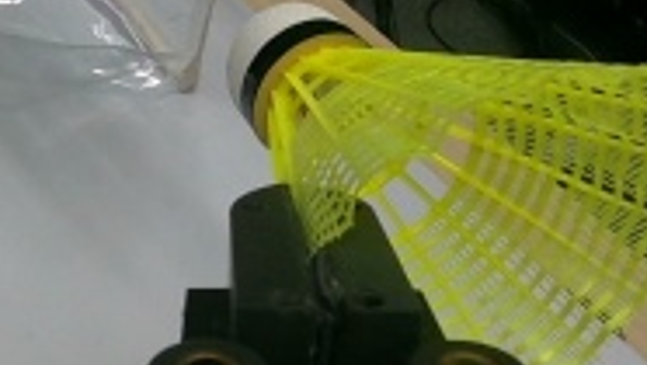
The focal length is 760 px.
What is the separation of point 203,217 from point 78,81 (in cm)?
10.5

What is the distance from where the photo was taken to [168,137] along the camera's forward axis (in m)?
0.38

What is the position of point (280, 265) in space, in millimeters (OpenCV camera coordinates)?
(-5, 9, 85)

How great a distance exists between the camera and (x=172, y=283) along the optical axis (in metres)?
0.33

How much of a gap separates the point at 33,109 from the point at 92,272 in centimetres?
10.0

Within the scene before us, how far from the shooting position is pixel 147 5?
447 mm

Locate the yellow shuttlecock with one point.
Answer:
(471, 168)

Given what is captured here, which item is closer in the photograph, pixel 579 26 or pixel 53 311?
pixel 53 311

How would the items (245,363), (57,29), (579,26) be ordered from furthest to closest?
(579,26) > (57,29) > (245,363)

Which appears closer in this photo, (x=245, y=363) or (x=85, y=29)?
(x=245, y=363)

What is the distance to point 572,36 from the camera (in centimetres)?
183.6

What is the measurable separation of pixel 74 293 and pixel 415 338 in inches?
10.09

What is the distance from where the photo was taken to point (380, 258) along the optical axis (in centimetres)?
8.9

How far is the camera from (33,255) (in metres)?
0.31

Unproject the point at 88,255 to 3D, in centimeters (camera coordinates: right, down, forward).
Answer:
(-10.3, 3.2, 32.1)

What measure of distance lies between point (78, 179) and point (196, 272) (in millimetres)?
73

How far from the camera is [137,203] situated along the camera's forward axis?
1.142ft

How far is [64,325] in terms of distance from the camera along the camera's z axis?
295 millimetres
